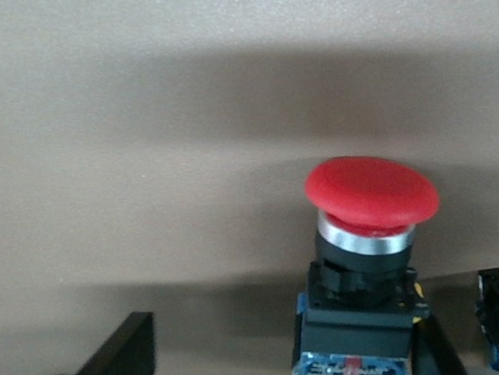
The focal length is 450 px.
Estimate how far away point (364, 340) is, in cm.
13.3
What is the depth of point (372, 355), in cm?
13.4
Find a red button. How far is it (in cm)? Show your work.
Location: (371, 196)
Opposite edges: (307, 196), (437, 196)
Span in the image = 437 - 307 = 130 px
Real span ≈ 3.7 cm
Depth = focal length · real span / span in the image = 450 · 3.7 / 130 = 12.8 cm
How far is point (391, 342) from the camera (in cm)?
13.3
